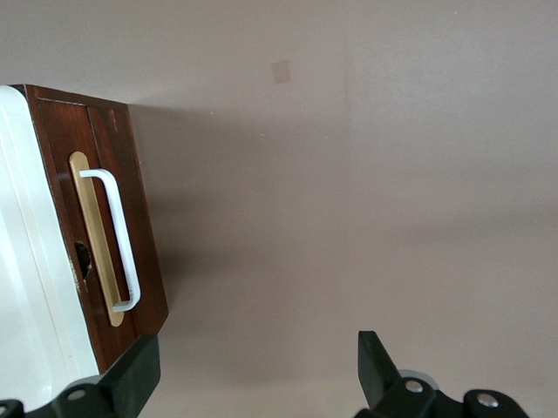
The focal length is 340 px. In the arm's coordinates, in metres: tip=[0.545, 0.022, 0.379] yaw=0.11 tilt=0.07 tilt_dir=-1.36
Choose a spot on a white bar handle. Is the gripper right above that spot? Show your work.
White bar handle: at (119, 236)
Where the gripper would land: (270, 189)
Error right in the image ≈ -0.170 m
Error up in the image ≈ -0.024 m
Image right, in the arm's axes = (cos(yaw), sin(yaw)) = (cos(0.11), sin(0.11)) = (0.994, 0.110)
Image up, in the arm's axes = (-sin(yaw), cos(yaw)) = (-0.110, 0.994)
Move = error right × image right + error up × image up = -0.170 × (0.994, 0.110) + (-0.024) × (-0.110, 0.994) = (-0.166, -0.043) m
Goal = tip + move = (0.545, 0.022) + (-0.166, -0.043) = (0.379, -0.021) m
Distance to move = √((-0.166)² + (-0.043)²) = 0.171 m
Lined up (within 0.02 m)? 0.171 ≥ 0.02, so no
